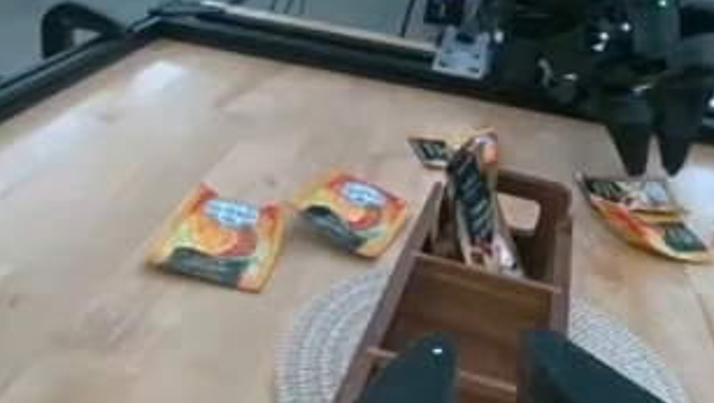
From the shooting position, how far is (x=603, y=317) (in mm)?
419

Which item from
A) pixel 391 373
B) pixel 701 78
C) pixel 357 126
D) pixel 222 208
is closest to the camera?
pixel 391 373

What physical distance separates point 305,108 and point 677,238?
0.321 meters

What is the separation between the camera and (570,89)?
66.4 cm

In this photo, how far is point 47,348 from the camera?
1.143ft

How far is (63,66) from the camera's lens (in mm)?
622

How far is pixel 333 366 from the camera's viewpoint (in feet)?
1.179

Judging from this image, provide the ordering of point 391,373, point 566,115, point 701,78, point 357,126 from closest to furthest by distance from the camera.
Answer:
point 391,373 → point 701,78 → point 357,126 → point 566,115

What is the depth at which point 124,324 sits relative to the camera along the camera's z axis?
1.208ft

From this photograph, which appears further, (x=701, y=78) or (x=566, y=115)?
(x=566, y=115)

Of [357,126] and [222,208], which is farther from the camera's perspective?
[357,126]

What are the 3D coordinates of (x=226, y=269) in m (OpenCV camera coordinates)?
(-0.070, 0.037, 0.416)

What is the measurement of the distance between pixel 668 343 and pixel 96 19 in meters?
0.578

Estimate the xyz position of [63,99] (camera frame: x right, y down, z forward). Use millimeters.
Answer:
(-224, -78, 597)

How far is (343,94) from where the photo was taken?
2.282ft

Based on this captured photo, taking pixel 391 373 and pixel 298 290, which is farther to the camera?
pixel 298 290

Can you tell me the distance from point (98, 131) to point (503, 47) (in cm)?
37.0

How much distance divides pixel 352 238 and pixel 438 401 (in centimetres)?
38.2

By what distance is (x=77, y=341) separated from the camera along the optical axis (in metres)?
0.354

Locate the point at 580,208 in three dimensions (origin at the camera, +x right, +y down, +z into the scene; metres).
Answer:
(0.166, 0.005, 0.549)

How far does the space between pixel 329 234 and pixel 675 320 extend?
21.3 centimetres

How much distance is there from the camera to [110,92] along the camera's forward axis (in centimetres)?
62.4

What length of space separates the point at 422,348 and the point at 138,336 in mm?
291
